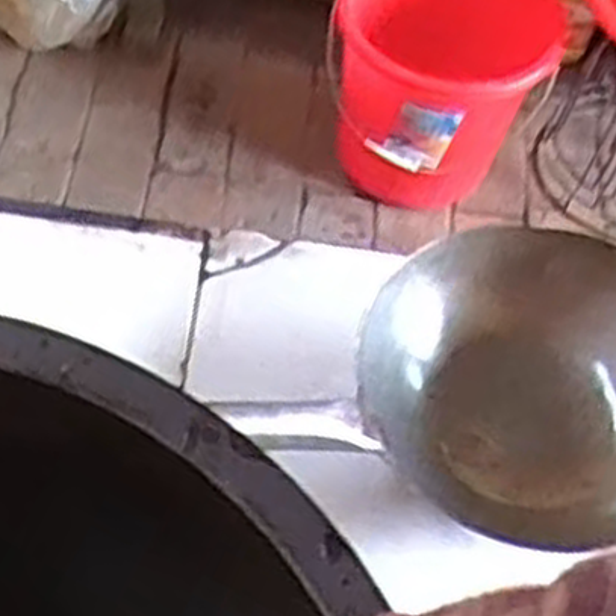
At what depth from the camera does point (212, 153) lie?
1707 mm

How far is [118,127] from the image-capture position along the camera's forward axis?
1.65 m

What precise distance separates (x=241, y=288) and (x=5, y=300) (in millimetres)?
159

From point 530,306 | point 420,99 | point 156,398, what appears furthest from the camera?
point 420,99

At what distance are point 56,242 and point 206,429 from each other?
23.9 cm

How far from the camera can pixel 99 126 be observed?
1653 millimetres

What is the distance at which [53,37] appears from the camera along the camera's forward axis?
1695 millimetres

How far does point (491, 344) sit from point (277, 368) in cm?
12.5

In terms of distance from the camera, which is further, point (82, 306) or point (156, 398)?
point (82, 306)

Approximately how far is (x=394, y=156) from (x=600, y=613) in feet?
4.10

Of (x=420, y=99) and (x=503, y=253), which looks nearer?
(x=503, y=253)

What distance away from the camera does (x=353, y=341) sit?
2.315 ft

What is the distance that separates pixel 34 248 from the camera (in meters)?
0.76

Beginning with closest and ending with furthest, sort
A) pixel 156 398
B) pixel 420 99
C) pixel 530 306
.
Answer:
pixel 156 398
pixel 530 306
pixel 420 99

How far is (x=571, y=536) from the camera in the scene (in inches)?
26.15

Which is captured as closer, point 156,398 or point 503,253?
point 156,398

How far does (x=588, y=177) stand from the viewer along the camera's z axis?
5.771ft

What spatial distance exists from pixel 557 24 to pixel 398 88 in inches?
10.72

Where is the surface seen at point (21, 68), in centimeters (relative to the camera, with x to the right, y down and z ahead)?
(-42.1, -35.3, 171.1)

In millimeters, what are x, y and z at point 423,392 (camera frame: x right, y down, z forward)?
(65, 48, 683)

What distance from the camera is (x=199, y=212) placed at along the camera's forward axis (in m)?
1.65

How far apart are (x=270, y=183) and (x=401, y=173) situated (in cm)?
18.7

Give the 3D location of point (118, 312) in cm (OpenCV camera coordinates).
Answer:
(-12.4, 0.3, 76.7)
